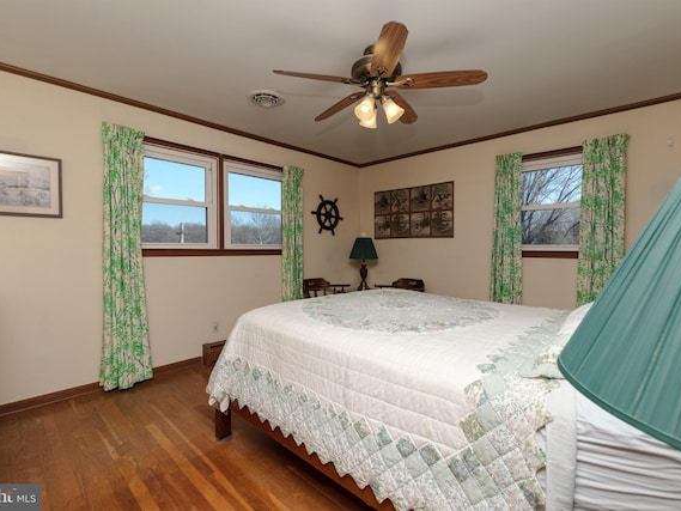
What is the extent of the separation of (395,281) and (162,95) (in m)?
3.34

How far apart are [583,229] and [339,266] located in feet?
9.60

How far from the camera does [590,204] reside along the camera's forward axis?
315cm

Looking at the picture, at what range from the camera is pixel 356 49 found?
219 centimetres

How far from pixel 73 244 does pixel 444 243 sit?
149 inches

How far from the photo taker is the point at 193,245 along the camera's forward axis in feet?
11.3

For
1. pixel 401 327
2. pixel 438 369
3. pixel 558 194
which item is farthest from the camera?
pixel 558 194

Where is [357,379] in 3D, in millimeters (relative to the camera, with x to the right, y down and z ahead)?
(71, 524, 1412)

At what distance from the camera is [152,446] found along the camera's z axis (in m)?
2.05

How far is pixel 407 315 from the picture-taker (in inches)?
79.0

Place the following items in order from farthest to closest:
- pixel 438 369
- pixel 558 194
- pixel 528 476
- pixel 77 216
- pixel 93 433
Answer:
pixel 558 194
pixel 77 216
pixel 93 433
pixel 438 369
pixel 528 476

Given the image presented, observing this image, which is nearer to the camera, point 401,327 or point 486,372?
point 486,372

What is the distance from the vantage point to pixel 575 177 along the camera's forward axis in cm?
337

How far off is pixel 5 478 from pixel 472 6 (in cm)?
353

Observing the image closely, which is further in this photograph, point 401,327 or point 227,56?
point 227,56

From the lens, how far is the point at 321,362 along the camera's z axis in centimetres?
156

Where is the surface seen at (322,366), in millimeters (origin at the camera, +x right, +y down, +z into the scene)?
(-82, 514, 1552)

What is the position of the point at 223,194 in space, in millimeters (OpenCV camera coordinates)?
(-1264, -657, 3630)

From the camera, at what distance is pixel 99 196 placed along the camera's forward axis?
2807 mm

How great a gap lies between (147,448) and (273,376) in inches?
39.2

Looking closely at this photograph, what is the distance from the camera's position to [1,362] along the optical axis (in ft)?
7.85

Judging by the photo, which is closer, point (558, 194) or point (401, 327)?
point (401, 327)

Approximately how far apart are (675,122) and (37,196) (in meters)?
5.15
